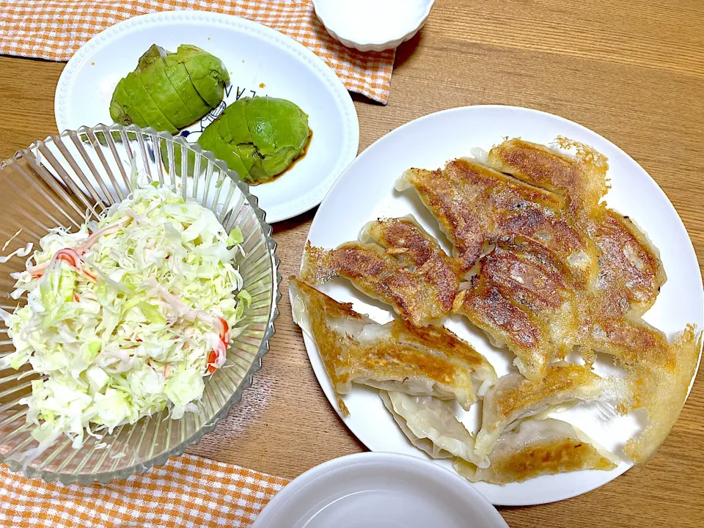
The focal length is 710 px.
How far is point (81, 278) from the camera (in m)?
0.408
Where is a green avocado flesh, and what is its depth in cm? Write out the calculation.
Pixel: (169, 88)
Edge pixels: (110, 110), (224, 69)
Apparent size = √((224 - 110)² + (110 - 69)²) = 121 px
Actual size ≈ 8.6 cm
Depth = focal length · actual size / apparent size = 710 · 8.6 / 121 = 50.5 cm
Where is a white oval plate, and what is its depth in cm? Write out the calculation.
Pixel: (248, 77)
Edge pixels: (85, 44), (358, 136)
Apparent size = √((358 - 85)² + (136 - 44)²) = 288 px
Actual size ≈ 21.1 cm
Depth = focal length · actual size / apparent size = 710 · 21.1 / 288 = 52.0 cm
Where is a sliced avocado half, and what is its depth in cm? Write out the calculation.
Pixel: (162, 88)
Edge pixels: (144, 54), (183, 126)
Apparent size = √((183 - 144)² + (126 - 54)²) = 82 px
Actual size ≈ 5.8 cm
Depth = focal length · actual size / apparent size = 710 · 5.8 / 82 = 50.2 cm
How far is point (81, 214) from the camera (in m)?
0.461
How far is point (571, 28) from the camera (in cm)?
53.3
